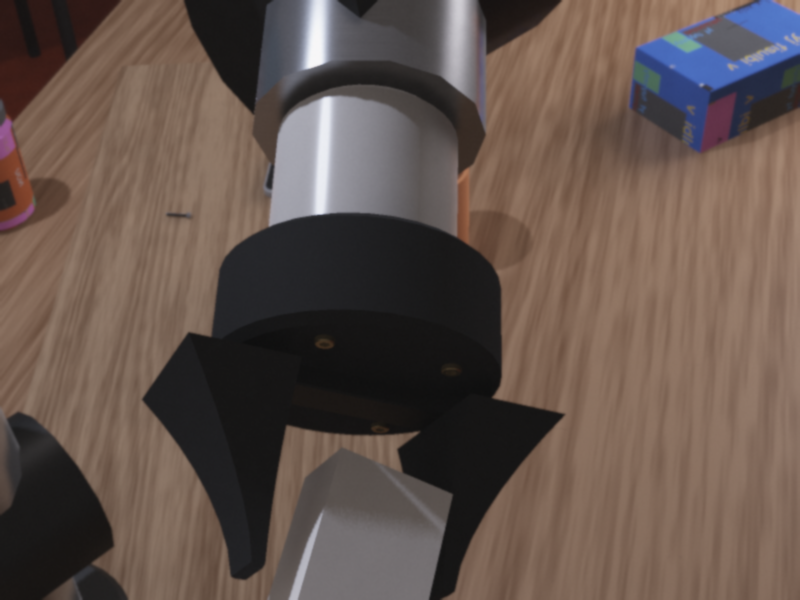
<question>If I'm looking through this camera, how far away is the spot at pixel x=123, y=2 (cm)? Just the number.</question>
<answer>130.3</answer>
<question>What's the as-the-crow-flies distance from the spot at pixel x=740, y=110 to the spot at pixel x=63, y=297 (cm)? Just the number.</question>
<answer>60.8</answer>
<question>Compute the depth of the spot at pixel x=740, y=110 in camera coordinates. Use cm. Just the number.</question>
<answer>104.5</answer>
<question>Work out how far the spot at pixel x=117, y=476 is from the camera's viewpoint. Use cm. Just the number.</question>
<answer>78.8</answer>
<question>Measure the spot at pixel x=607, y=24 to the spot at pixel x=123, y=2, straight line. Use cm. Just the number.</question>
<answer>53.4</answer>
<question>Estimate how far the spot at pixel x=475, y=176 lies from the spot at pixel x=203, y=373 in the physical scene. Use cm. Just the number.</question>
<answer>78.4</answer>
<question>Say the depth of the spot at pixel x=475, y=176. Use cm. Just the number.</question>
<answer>103.3</answer>
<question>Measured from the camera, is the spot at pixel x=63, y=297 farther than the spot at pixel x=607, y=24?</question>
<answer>No</answer>
